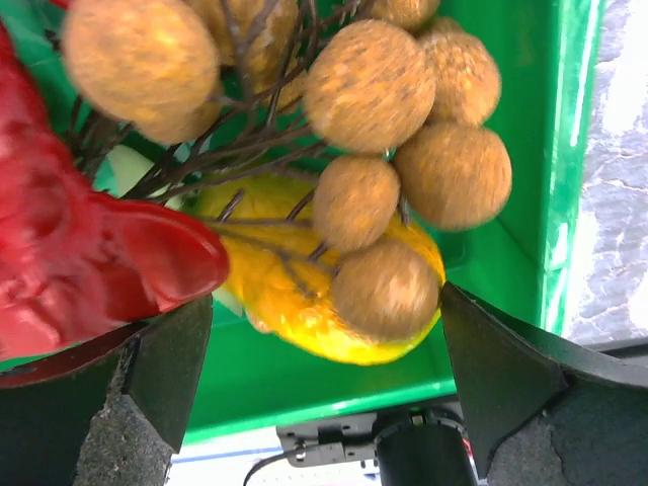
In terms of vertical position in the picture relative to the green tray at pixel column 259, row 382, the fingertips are further up.
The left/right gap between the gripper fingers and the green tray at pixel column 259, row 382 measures 3.2 cm left.
